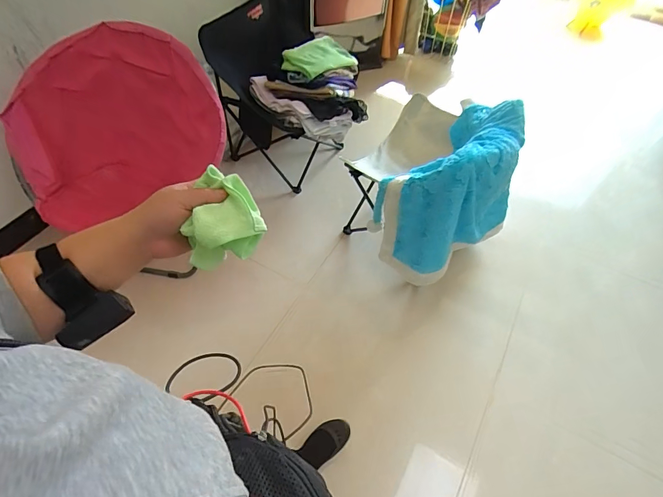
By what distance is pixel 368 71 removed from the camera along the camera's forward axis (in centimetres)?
268.7

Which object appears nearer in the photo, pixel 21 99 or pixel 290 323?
pixel 21 99

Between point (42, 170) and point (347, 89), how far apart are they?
1231mm

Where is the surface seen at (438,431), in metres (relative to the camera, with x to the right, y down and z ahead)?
(0.629, 1.083, 2.291)

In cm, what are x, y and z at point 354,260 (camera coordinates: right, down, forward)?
(10.3, 5.3, 172.0)

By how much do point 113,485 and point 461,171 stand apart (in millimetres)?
1122

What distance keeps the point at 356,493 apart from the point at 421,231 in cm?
163.3

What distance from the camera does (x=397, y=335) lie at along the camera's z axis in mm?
1836

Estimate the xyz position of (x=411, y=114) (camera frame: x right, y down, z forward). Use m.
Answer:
(0.324, -0.542, 1.571)

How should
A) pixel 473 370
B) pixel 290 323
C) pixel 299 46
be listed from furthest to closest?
pixel 473 370
pixel 290 323
pixel 299 46

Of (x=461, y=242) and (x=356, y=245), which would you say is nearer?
(x=461, y=242)

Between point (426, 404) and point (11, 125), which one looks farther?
point (426, 404)

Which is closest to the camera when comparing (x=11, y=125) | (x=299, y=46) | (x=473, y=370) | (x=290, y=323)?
(x=11, y=125)

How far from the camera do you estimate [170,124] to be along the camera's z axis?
1482mm

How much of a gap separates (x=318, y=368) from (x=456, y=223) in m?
1.069

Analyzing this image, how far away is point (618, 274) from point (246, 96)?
2053 mm

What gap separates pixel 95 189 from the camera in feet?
4.746

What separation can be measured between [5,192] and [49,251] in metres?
1.372

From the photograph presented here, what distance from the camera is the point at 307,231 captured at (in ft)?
5.816

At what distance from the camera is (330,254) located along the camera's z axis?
171.6cm

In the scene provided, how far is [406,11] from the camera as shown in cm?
241.1

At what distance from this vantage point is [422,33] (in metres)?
2.552

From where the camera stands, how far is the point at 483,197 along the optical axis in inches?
51.27
